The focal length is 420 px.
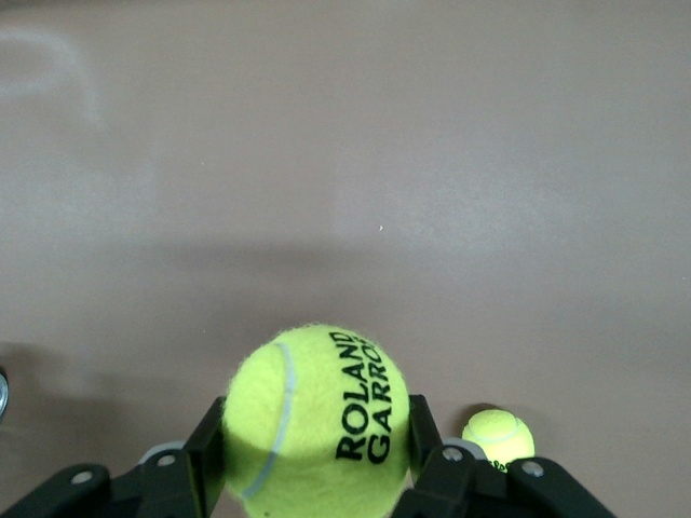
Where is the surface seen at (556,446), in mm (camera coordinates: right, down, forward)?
(223, 199, 444)

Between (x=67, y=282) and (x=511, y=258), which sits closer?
(x=511, y=258)

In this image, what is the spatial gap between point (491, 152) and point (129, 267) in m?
0.418

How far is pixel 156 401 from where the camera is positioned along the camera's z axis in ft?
1.577

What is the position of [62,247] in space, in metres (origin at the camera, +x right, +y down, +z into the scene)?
(-0.331, -0.015, 0.479)

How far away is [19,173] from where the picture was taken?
0.478 metres

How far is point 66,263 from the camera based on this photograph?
0.480m

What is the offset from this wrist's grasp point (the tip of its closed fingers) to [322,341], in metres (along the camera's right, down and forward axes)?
(0.002, -0.033, -0.026)

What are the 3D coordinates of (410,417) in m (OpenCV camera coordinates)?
(0.021, 0.051, 0.136)

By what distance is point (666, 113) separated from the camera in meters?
0.412

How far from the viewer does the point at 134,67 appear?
45.8 cm

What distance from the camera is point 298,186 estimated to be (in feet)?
1.479

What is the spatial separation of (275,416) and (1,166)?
21.55 inches

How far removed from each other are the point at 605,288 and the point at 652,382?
0.110 m

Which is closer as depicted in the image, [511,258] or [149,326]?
[511,258]

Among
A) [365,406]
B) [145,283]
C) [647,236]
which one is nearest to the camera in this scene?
[365,406]

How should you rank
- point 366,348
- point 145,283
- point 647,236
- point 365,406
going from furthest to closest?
1. point 145,283
2. point 647,236
3. point 366,348
4. point 365,406

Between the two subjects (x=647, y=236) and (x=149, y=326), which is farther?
(x=149, y=326)

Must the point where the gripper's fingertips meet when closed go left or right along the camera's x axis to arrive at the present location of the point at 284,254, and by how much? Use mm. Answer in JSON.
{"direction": "left", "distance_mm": 58}

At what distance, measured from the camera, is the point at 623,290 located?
1.401ft

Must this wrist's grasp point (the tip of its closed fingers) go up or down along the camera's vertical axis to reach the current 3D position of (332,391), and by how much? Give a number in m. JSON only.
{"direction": "up", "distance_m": 0.022}

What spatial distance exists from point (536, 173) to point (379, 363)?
14.34 inches

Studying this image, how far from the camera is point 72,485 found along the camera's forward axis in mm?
100

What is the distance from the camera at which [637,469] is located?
437 mm

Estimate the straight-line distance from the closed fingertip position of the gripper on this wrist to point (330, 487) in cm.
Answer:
5.1

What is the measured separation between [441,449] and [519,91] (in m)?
0.411

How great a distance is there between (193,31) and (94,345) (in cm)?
37.3
